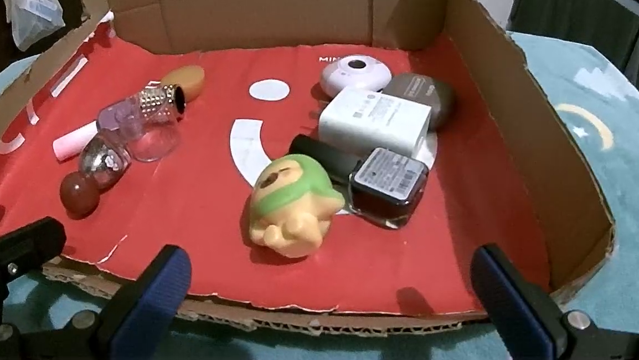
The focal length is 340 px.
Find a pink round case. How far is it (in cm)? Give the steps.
Pixel: (356, 72)
Edges: (320, 79), (389, 69)
Size in pixels = √((389 − 320)² + (79 − 69)²) = 70 px
True size ≈ 5.2 cm
Depth = focal length × true size ÷ size in pixels = 340 × 5.2 ÷ 70 = 25.3 cm
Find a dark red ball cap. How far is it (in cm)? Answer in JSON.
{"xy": [79, 196], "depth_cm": 15.9}
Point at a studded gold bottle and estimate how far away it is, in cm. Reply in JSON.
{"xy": [160, 102], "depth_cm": 21.7}
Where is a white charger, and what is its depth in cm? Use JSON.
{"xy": [376, 122], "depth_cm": 19.0}
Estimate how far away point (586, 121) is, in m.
0.24
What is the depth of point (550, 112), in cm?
12.2
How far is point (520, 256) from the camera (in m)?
0.13
